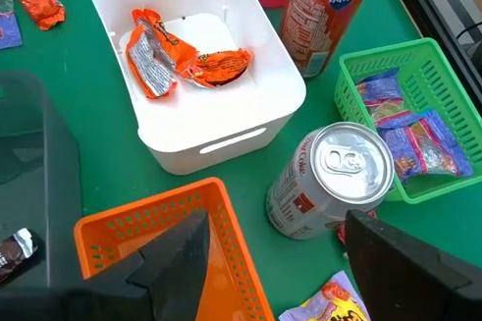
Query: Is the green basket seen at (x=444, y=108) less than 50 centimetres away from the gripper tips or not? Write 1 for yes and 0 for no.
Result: 1
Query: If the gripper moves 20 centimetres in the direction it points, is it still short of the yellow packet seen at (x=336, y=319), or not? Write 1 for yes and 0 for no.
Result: 0
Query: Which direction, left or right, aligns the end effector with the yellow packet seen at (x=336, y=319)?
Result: right
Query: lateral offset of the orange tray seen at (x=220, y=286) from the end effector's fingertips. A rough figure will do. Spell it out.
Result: three centimetres left
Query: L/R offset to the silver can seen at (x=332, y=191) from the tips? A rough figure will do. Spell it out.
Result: four centimetres right
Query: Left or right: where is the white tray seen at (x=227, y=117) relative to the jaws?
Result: left
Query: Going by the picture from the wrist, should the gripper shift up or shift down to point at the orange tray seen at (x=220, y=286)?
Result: down
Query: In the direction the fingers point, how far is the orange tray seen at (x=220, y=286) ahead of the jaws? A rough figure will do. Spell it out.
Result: thirteen centimetres
